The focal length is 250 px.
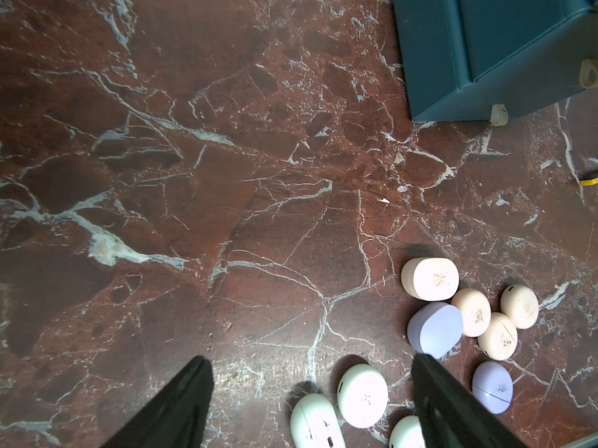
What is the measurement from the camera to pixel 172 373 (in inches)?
8.00

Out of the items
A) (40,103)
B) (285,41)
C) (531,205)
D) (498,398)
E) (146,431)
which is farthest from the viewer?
(531,205)

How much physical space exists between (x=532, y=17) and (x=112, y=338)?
1.198ft

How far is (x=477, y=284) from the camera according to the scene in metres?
0.297

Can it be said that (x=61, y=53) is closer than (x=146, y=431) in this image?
No

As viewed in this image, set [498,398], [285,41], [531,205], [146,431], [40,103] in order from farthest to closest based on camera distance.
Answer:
1. [531,205]
2. [498,398]
3. [285,41]
4. [40,103]
5. [146,431]

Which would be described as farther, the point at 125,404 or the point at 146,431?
the point at 125,404

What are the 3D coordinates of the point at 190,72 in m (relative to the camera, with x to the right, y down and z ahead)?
(-0.093, -0.122, 0.221)

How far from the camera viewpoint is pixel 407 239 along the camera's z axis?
27.2cm

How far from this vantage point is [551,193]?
0.347 metres

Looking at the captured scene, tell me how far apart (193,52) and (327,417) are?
31.5cm

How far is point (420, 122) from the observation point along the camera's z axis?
0.287 meters

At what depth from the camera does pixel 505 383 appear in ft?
0.896

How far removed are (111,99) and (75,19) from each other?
6.0 cm

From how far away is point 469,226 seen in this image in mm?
299

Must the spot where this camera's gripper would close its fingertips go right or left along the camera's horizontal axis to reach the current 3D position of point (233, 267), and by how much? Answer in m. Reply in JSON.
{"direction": "left", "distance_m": 0.061}

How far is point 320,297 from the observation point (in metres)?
0.240

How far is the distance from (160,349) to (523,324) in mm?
389

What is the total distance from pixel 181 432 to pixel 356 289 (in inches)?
7.72

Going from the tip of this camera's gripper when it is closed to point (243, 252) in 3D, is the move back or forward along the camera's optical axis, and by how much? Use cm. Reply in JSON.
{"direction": "forward", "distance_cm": 12.8}

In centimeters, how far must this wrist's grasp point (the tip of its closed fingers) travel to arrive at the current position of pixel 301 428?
15.4

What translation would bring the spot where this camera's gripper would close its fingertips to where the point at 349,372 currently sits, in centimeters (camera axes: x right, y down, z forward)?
(4.3, 8.0, 13.8)

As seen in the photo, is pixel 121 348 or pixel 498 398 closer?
pixel 121 348

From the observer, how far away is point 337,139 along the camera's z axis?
256 millimetres

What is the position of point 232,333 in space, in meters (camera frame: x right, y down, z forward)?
(-0.055, 0.087, 0.217)

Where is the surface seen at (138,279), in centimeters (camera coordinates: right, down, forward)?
(-12.3, 4.0, 20.1)

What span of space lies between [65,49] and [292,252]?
0.749ft
